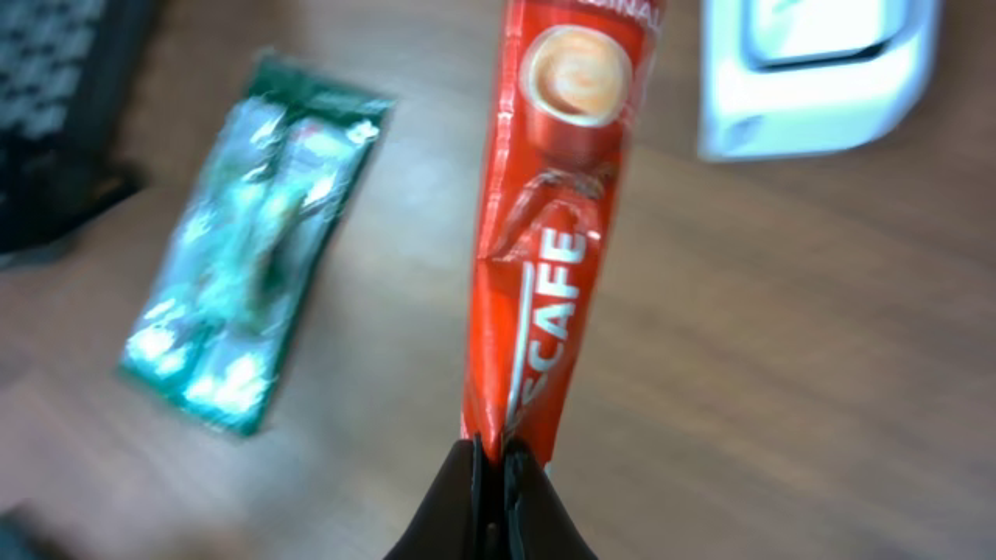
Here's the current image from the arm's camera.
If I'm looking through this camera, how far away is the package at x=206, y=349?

40.6 cm

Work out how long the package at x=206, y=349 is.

29.3 cm

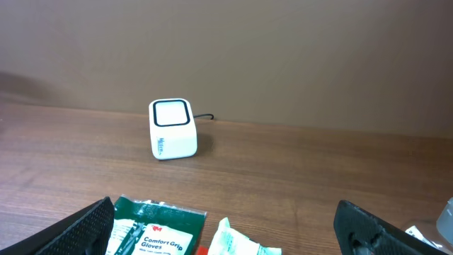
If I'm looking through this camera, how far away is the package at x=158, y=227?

29.5 cm

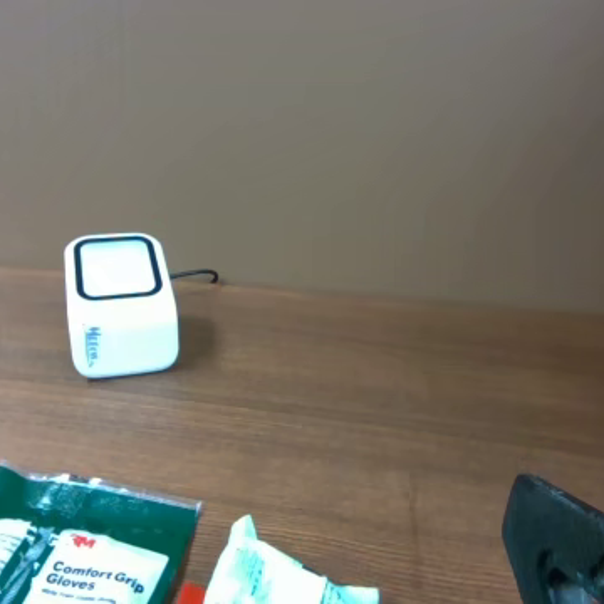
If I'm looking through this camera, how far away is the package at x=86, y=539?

29.4 cm

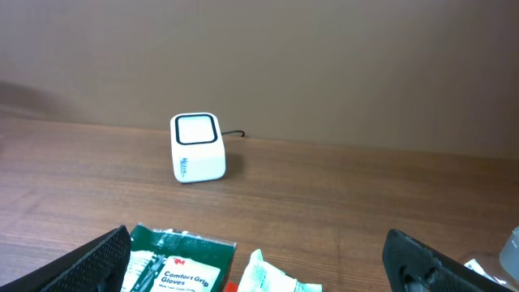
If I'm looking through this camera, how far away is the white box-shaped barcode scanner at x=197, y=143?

45.2 cm

